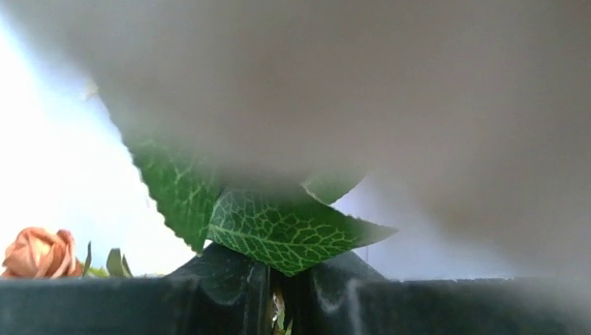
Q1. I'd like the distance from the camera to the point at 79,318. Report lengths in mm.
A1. Estimated at 32 mm.

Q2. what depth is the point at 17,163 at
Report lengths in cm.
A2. Approximately 47.1 cm.

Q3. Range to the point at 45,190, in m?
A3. It's roughly 0.519 m from the lens.

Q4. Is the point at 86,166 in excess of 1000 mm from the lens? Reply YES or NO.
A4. NO

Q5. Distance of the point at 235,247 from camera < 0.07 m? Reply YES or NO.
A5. NO

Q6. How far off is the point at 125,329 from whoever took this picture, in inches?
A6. Estimated at 1.2 in.

